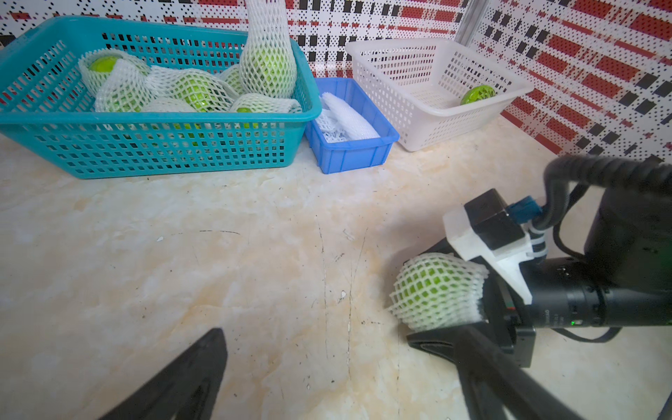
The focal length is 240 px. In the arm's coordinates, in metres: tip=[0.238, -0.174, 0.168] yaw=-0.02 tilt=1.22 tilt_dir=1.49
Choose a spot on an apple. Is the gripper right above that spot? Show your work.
Apple: pixel (432, 291)
Going straight down, the gripper lands at: (312, 395)
Gap right in the picture ≈ 0.107 m
Gap up in the picture ≈ 0.072 m
Picture right, in the arm's axes = (cos(yaw), sin(yaw)) = (cos(-0.02), sin(-0.02)) = (1.000, -0.020)
Picture up, in the arm's axes = (-sin(yaw), cos(yaw)) = (0.020, 1.000)
Move = gap right · picture right + gap up · picture up = 0.107 · (1.000, -0.020) + 0.072 · (0.020, 1.000) = (0.108, 0.070) m
Goal = tip + move = (0.238, -0.174) + (0.108, 0.070) = (0.346, -0.104) m
Length of the move = √(0.108² + 0.070²) = 0.129 m
Lined up (within 0.02 m)? 0.129 ≥ 0.02, so no
